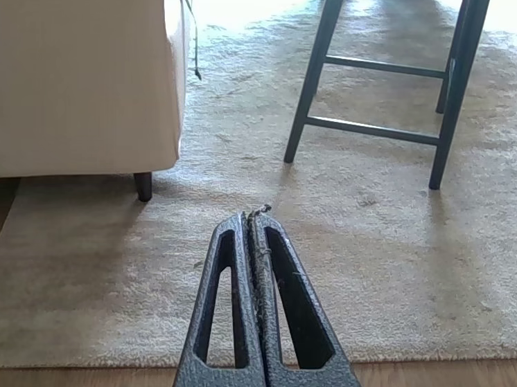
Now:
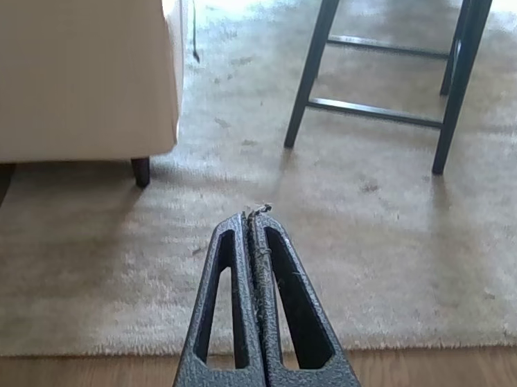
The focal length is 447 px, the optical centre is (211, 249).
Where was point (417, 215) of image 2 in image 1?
[415, 229]
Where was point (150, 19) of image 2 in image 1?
[153, 40]
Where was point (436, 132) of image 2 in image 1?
[432, 148]
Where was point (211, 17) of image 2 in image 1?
[213, 36]
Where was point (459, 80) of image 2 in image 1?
[454, 96]
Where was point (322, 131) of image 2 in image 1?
[321, 147]
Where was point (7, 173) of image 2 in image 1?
[12, 187]
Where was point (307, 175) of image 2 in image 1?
[306, 190]
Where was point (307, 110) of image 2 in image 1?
[306, 126]
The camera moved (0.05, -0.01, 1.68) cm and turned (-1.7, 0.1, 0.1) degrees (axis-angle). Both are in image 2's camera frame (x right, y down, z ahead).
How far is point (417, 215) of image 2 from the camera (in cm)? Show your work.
Match in image 1: (415, 229)
Lens distortion: small
With the camera's turn undone = (415, 229) rotated by (1.7, -0.1, -0.1) degrees = (414, 215)
Disparity in x = 414 - 417 = -3 px, too small to triangulate
Estimated depth ≈ 99.5 cm
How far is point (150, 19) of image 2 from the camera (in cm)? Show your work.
Match in image 1: (153, 40)
Lens distortion: small
With the camera's turn undone = (153, 40) rotated by (1.7, -0.1, -0.1) degrees = (151, 24)
Disparity in y = 24 - 19 = 5 px, too small to triangulate
Estimated depth ≈ 72.3 cm
